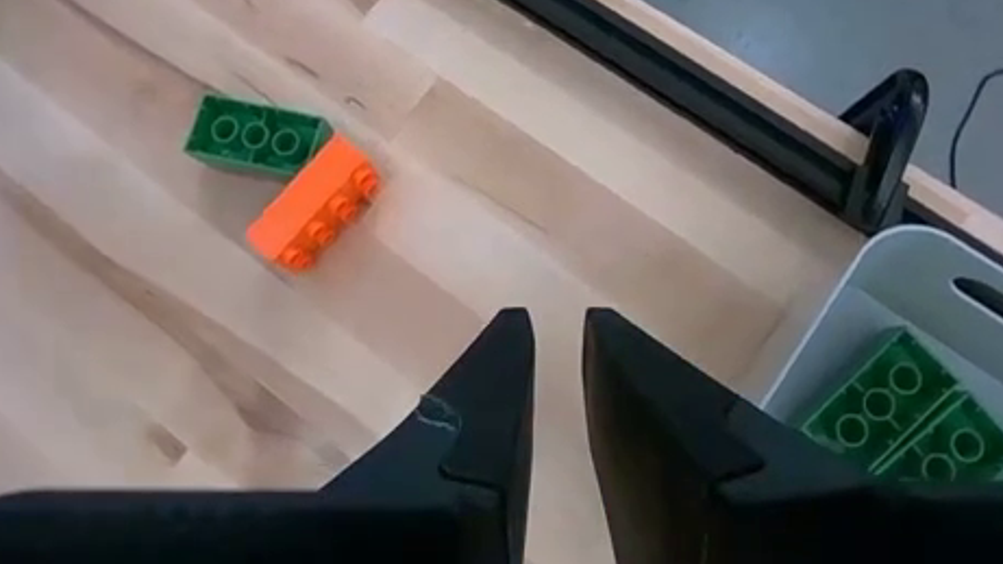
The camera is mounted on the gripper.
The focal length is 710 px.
> If we cropped this photo down to only its left half, would the orange block at column 320, row 203 still be in it? Answer in JSON.
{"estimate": "yes"}
> Which image direction, right or left, takes a centred tool toward the orange block at column 320, row 203? Answer in JSON.
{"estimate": "left"}
